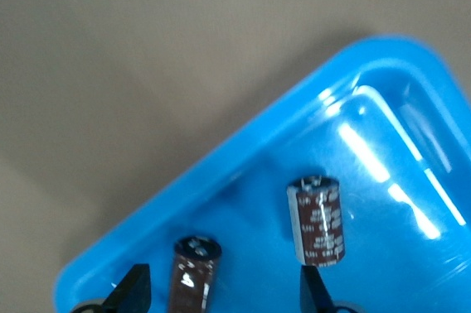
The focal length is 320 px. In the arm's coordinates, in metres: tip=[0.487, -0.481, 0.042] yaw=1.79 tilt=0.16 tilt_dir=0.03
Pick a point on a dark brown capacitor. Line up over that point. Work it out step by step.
Dark brown capacitor: pixel (196, 253)
Spot straight below the gripper: (231, 242)
Gap right in the picture ≈ -0.019 m
Gap up in the picture ≈ 0.002 m
Picture right, in the arm's axes = (cos(yaw), sin(yaw)) = (cos(1.79), sin(1.79)) = (-0.217, 0.976)
Picture up, in the arm's axes = (-sin(yaw), cos(yaw)) = (-0.976, -0.217)
Move = gap right × picture right + gap up × picture up = -0.019 × (-0.217, 0.976) + 0.002 × (-0.976, -0.217) = (0.002, -0.019) m
Target = tip + move = (0.487, -0.481) + (0.002, -0.019) = (0.489, -0.500) m
Distance to move = √(0.002² + (-0.019)²) = 0.019 m
Lined up before the move (within 0.02 m)? 0.019 < 0.02, so yes
